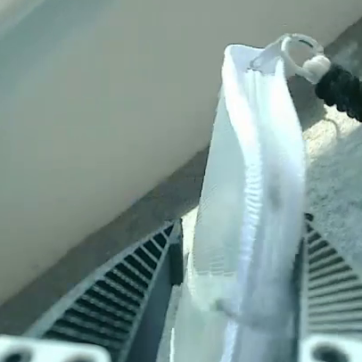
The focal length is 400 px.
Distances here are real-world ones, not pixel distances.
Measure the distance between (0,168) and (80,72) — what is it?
0.14m

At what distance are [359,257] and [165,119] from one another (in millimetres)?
289

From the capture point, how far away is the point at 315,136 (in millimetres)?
400

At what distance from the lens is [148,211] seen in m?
0.53

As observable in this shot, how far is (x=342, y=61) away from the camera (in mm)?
457

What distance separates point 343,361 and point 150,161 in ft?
1.47

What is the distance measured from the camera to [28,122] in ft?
1.50

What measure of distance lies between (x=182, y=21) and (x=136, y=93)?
3.76 inches

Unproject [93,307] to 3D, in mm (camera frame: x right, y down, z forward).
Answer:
(-20, 29, 94)

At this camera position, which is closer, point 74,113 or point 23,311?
point 74,113

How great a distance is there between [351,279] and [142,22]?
0.40 m

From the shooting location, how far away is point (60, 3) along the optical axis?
40.7 centimetres

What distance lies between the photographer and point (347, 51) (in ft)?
1.52

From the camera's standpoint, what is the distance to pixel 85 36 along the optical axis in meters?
0.43

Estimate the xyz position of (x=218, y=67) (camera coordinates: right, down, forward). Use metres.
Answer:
(0.044, -0.136, 0.478)

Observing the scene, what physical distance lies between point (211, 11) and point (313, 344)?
17.04 inches

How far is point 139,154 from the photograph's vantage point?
0.51 metres

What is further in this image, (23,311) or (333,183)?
(23,311)

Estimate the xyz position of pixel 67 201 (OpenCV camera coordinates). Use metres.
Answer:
(-0.141, 0.026, 0.511)

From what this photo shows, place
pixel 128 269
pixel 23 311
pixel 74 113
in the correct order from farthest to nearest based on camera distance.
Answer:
1. pixel 23 311
2. pixel 74 113
3. pixel 128 269

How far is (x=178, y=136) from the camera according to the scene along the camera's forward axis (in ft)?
1.66

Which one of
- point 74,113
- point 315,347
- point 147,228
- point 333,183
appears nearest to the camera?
point 315,347

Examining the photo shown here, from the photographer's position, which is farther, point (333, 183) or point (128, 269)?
point (333, 183)
